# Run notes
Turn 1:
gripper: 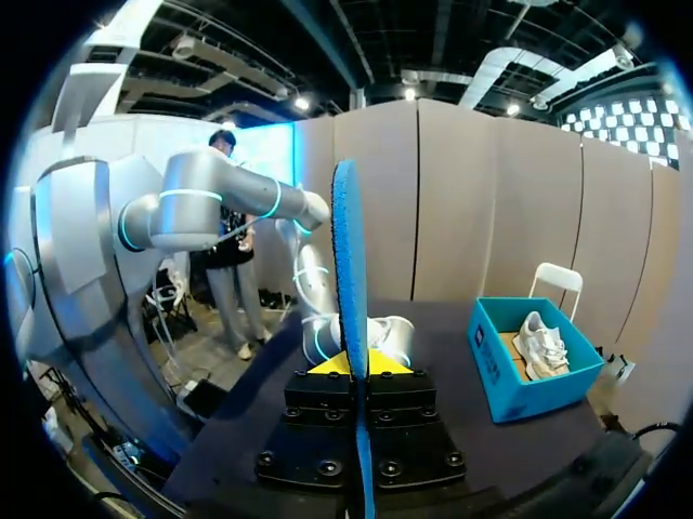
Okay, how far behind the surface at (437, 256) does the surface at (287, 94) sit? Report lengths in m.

1.73

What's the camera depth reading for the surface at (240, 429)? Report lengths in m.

0.35

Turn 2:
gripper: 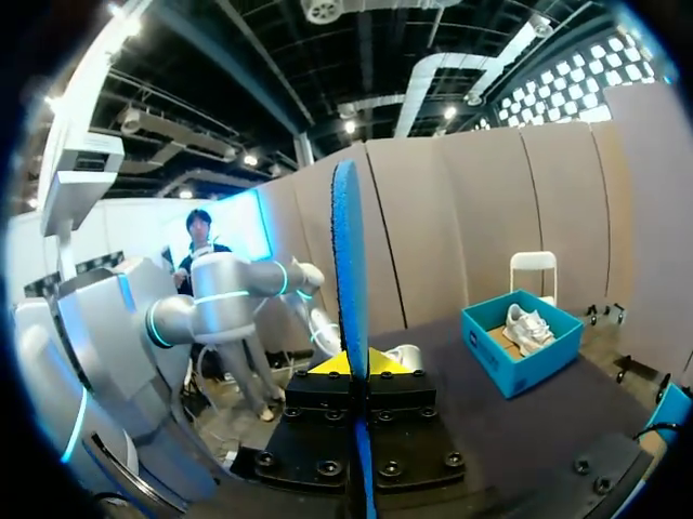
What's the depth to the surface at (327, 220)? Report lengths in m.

1.92

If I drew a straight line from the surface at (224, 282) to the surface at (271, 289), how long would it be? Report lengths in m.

0.17

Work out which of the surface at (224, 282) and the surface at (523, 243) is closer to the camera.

surface at (224, 282)

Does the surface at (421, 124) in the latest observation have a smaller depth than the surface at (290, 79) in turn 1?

nope

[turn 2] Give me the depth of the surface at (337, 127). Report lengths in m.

4.70

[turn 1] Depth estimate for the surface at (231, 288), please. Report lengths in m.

1.37

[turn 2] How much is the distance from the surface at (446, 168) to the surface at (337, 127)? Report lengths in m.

4.07

